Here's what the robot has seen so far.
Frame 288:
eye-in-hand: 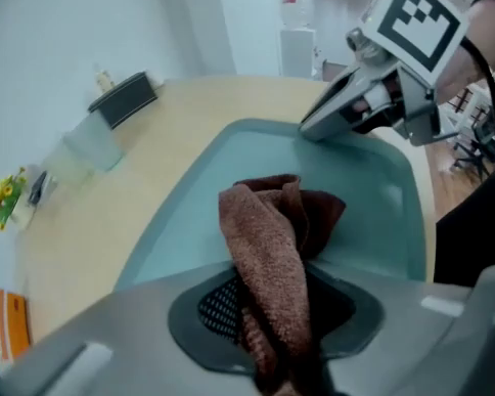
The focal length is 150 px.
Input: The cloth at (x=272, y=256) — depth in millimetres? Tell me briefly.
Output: Roughly 88 millimeters.
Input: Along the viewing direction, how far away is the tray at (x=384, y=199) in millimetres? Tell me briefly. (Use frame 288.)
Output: About 117 millimeters.
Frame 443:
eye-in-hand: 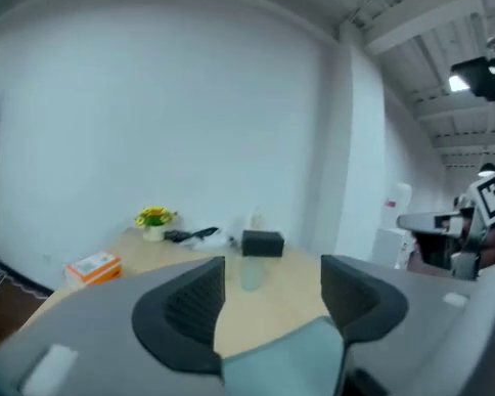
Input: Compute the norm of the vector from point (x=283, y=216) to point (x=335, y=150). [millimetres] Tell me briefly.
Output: Looks like 677 millimeters.
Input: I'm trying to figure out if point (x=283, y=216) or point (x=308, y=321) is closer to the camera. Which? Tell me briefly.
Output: Point (x=308, y=321).
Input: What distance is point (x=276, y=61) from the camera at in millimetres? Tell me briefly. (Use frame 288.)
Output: 935 millimeters or so.
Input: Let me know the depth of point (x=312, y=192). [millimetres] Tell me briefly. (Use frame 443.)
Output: About 1165 millimeters.
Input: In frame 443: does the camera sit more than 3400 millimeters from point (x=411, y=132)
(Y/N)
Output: N.
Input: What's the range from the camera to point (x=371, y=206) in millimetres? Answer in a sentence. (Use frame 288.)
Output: It's roughly 118 millimeters from the lens.
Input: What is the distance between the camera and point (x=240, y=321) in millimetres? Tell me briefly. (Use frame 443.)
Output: Close to 360 millimeters.
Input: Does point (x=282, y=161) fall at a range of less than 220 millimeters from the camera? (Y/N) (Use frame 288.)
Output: Y.
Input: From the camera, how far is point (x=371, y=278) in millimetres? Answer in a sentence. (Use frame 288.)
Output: Its depth is about 61 millimeters.
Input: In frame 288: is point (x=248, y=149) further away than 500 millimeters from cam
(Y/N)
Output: N.
